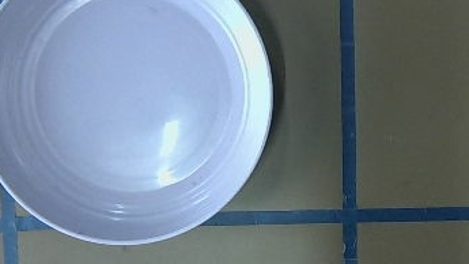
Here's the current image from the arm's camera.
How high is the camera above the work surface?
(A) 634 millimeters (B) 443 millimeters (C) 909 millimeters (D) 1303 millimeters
(B)
